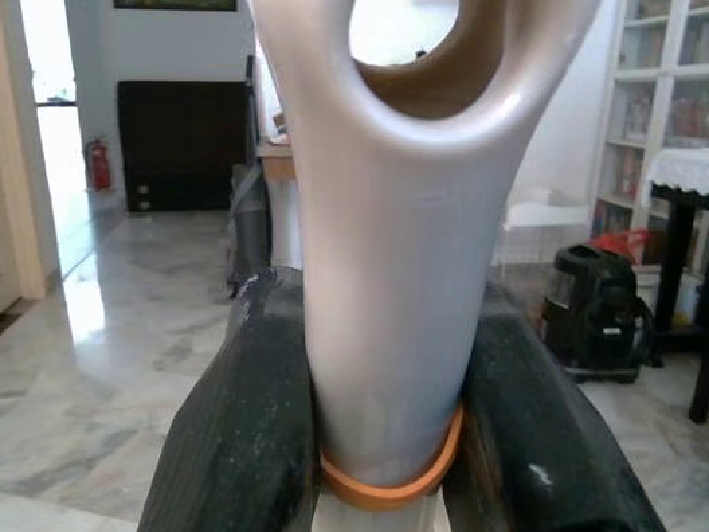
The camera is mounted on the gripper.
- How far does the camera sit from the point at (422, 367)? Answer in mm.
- 62 mm
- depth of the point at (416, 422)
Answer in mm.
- 66 mm
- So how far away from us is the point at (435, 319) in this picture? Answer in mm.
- 60 mm
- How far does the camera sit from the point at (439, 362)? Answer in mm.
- 63 mm
